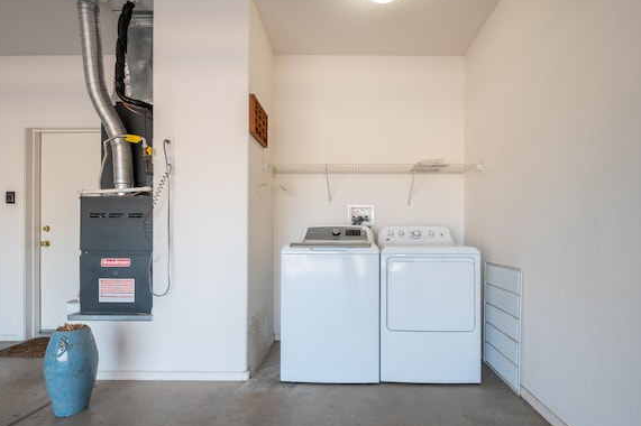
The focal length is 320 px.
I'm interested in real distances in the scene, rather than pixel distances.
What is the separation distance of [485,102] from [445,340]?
5.98 feet

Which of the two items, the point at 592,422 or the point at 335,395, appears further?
the point at 335,395

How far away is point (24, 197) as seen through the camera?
3105 mm

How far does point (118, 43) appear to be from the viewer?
7.60 feet

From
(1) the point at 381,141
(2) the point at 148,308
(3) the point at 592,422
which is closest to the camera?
(3) the point at 592,422

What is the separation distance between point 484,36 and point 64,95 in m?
3.75

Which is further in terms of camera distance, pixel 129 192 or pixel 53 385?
pixel 129 192

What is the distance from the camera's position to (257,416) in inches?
68.6

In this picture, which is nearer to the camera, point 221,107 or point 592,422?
point 592,422

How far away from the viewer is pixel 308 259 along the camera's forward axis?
83.5 inches

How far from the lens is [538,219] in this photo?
1725 mm

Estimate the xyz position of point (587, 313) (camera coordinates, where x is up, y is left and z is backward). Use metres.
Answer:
(-0.45, -1.19, -1.35)

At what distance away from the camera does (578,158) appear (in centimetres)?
144

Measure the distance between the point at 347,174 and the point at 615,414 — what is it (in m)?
2.33

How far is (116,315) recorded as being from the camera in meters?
2.18

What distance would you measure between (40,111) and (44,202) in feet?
2.81

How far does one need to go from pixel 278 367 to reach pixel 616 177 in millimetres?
2288

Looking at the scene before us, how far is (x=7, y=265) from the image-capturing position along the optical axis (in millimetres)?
3087

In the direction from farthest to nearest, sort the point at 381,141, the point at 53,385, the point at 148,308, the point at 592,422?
the point at 381,141 > the point at 148,308 > the point at 53,385 > the point at 592,422

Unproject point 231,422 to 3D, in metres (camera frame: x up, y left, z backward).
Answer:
(-1.13, 0.47, -1.69)

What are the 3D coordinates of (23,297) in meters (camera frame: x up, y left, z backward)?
(-0.79, 2.75, -3.05)

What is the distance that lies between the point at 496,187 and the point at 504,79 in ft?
2.43

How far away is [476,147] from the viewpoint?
2.63 meters
